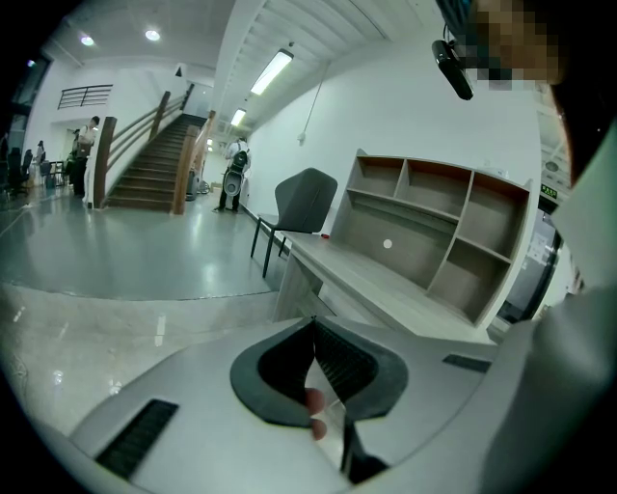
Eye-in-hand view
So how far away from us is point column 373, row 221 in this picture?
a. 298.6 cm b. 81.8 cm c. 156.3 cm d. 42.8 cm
b. 81.8 cm
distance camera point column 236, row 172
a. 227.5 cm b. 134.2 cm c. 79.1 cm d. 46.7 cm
a. 227.5 cm
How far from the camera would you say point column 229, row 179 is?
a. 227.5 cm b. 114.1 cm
a. 227.5 cm
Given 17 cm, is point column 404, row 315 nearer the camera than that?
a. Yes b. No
b. No
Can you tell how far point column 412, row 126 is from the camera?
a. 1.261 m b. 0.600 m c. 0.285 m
b. 0.600 m
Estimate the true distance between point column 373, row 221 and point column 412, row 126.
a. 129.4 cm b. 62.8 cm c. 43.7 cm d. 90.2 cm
b. 62.8 cm
